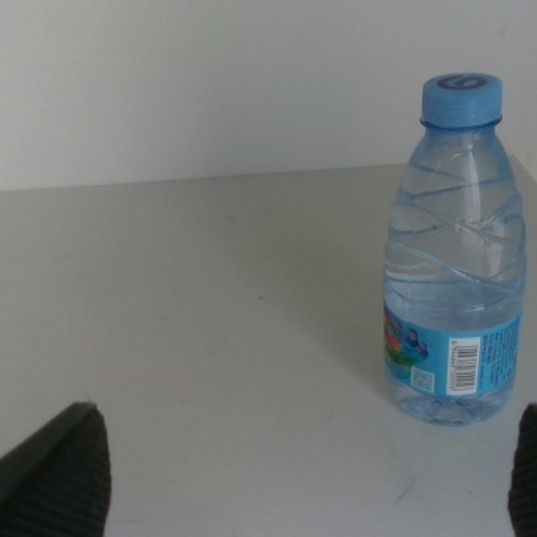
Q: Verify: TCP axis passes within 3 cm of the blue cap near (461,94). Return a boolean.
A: False
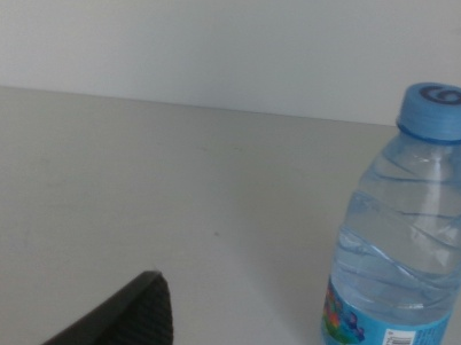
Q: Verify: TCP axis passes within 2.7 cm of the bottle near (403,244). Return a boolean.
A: False
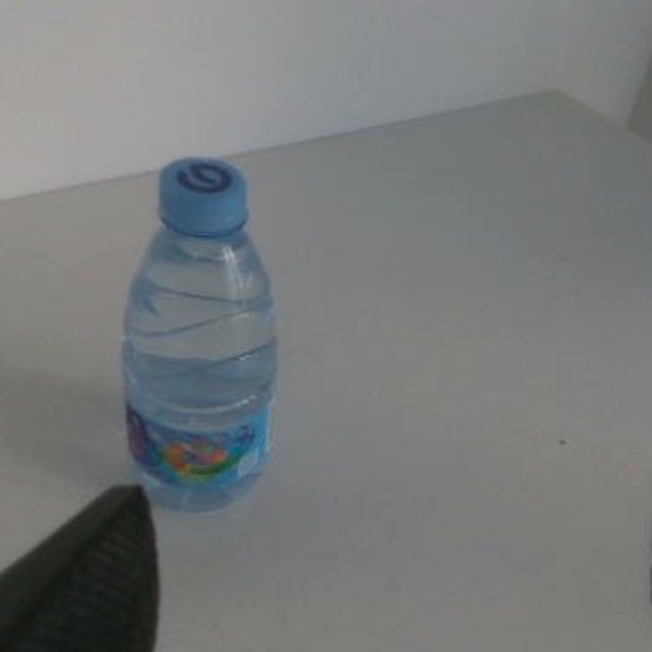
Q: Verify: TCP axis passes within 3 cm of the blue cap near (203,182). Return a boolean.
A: False
